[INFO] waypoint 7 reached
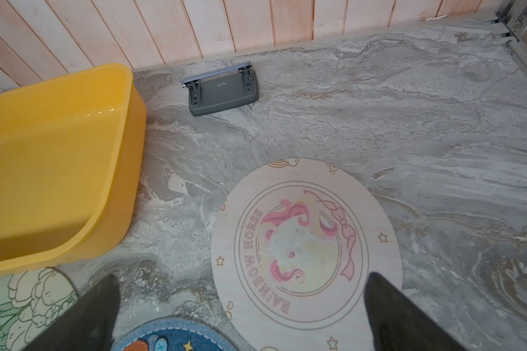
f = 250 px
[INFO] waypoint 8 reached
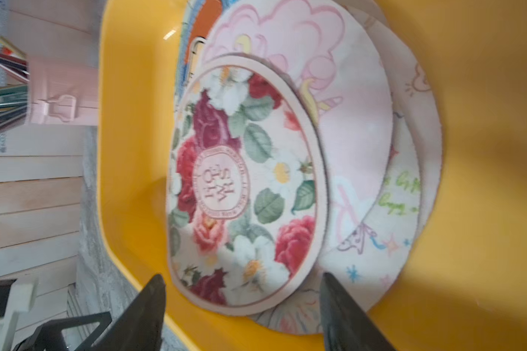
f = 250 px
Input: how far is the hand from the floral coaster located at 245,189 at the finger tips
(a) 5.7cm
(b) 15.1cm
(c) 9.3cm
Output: (c) 9.3cm
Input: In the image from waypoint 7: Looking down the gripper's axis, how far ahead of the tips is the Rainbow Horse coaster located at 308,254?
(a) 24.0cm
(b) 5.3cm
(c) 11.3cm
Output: (c) 11.3cm
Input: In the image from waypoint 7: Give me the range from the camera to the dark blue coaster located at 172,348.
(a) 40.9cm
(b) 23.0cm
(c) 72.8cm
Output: (b) 23.0cm
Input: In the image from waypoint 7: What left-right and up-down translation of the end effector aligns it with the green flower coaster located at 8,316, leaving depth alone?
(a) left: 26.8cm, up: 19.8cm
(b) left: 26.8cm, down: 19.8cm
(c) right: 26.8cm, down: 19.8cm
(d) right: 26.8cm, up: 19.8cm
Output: (b) left: 26.8cm, down: 19.8cm
